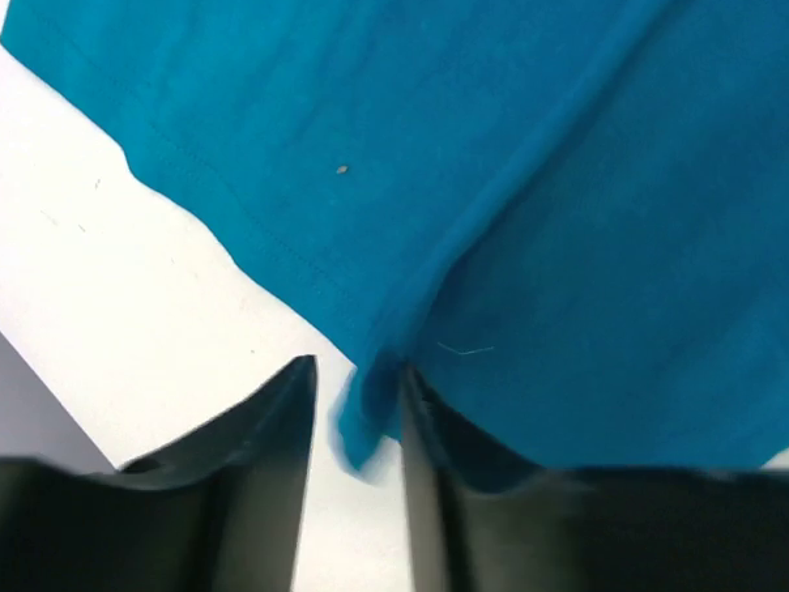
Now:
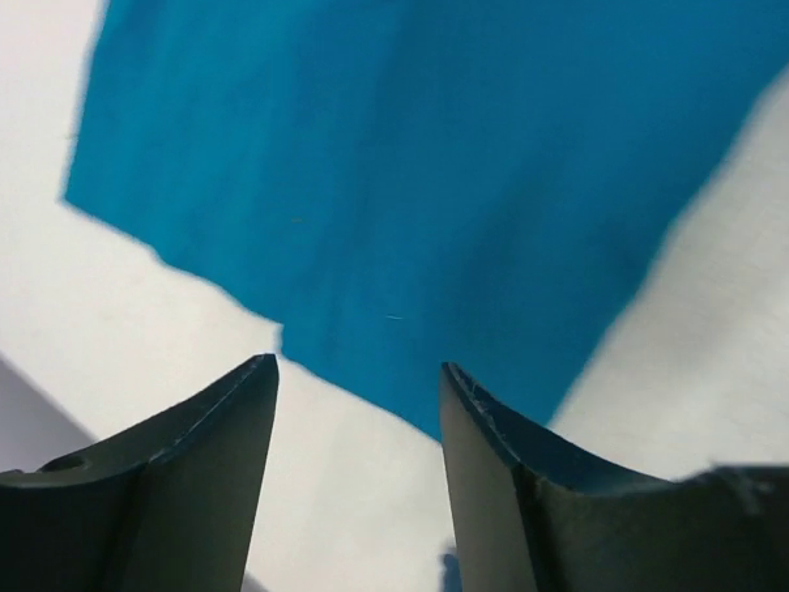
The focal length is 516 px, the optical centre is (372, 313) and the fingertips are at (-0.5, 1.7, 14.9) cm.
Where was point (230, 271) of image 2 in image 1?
[233, 216]
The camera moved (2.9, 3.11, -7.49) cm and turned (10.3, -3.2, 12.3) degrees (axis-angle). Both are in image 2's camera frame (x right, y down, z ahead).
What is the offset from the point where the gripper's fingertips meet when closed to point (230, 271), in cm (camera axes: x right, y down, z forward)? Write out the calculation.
Match in image 1: (233, 216)
Lens distortion: small
Without the rotation = (233, 216) rotated by (-10.3, 3.2, -12.3) degrees = (258, 338)
Disparity in y = 338 - 271 = 67 px
Pixels from centre = 338 - 313 = 25 px
Depth = (focal length * move down - pixels from centre * move ahead) / disparity = (516 * 3.11 - 25 * (-7.49)) / 67 = (1604.76 - (-187.25)) / 67 = 1792.01 / 67 = 26.7 cm
Right of the camera = (x - centre x) * depth / focal length = (230 - 372) * 26.7 / 516 = -7.3 cm
Down from the camera = (y - centre y) * depth / focal length = (271 - 313) * 26.7 / 516 = -2.2 cm
From the fingertips = (right, down, depth) - fingertips = (-7.3, -2.2, 26.7) - (-0.5, 1.7, 14.9) = (-6.8, -3.9, 11.8) cm
Between the fingers? no
